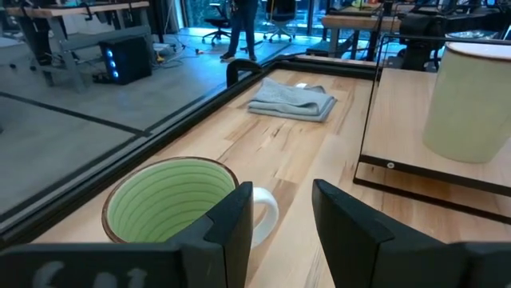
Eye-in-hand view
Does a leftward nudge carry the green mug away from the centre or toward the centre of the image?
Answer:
Away from the centre
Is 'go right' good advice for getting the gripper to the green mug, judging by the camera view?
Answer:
No
